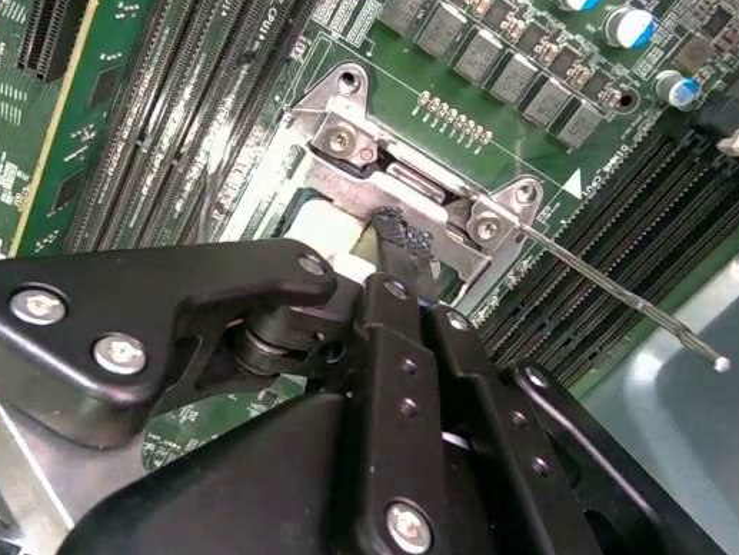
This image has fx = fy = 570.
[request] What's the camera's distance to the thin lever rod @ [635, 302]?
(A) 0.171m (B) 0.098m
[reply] (A) 0.171m
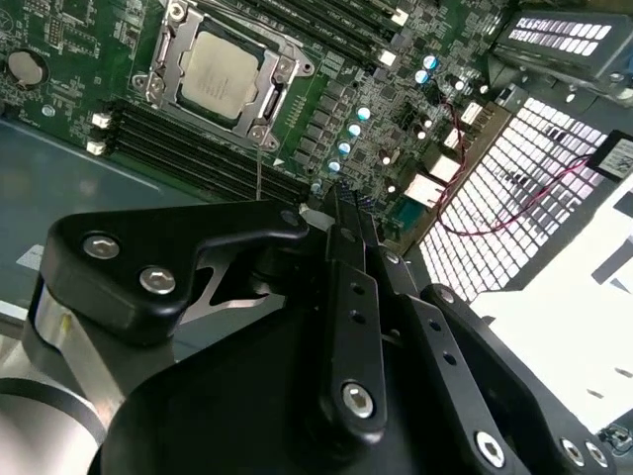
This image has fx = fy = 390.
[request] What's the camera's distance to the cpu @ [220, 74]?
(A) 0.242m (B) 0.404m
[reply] (A) 0.242m
